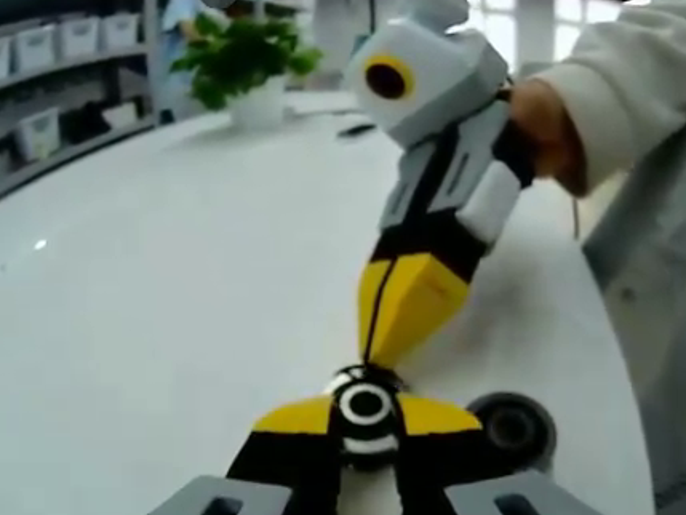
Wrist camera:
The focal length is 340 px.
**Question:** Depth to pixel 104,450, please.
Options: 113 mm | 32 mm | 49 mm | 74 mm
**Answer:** 113 mm

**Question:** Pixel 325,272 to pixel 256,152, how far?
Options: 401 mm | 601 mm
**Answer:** 401 mm

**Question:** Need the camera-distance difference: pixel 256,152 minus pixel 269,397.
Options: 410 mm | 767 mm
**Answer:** 410 mm

